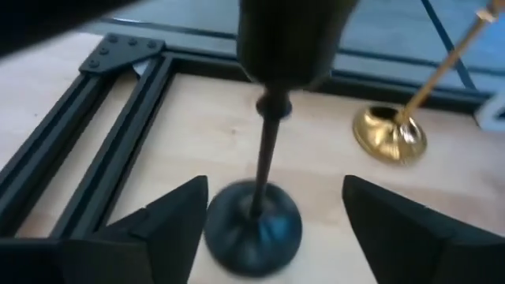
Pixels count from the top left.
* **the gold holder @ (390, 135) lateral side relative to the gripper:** Right
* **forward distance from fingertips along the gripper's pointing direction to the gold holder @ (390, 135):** 12.7 centimeters
